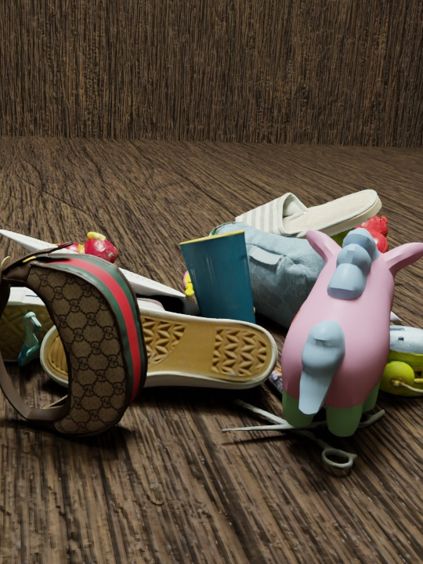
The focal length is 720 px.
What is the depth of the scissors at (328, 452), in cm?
65.9
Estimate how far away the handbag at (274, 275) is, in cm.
92.6
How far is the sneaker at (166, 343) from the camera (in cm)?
72.7
